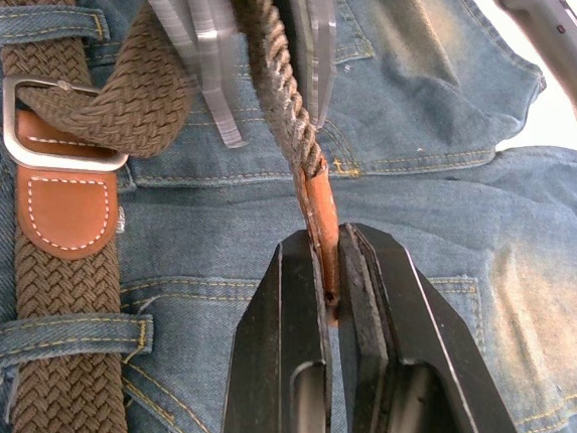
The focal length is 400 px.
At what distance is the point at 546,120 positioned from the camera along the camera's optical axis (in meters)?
0.354

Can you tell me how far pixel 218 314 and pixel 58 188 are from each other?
72 mm

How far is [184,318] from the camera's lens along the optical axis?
0.148 m

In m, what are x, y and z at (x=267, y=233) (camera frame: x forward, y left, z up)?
(0.180, 0.010, -0.008)

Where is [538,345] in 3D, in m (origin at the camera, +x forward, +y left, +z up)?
(0.235, -0.150, -0.078)

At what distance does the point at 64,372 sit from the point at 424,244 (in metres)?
0.183

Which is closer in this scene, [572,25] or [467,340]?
[467,340]

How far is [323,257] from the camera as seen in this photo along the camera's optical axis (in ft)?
0.271

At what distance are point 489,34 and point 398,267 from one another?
369mm

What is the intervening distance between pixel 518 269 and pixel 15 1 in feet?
0.954

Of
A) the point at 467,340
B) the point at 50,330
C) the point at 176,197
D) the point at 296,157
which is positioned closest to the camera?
the point at 467,340

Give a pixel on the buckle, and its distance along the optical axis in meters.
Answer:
(63, 119), 0.124 meters

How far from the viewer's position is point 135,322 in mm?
132

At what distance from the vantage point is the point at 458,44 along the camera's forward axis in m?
0.327

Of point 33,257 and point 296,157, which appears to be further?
point 33,257

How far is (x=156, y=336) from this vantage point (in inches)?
5.62

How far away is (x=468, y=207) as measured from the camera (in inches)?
9.81

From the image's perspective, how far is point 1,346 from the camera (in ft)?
0.361
